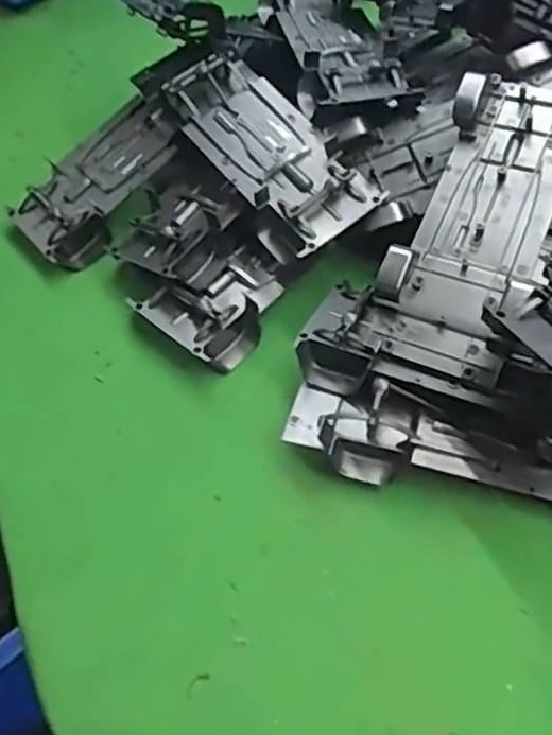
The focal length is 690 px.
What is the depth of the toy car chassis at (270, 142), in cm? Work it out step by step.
Edge pixels: (190, 65), (343, 231)
Real span ≈ 15.0 cm
Apparent span = √((343 - 190)² + (231 - 65)²) = 226 px
Depth = focal length × real span / apparent span = 690 × 15.0 / 226 = 45.8 cm
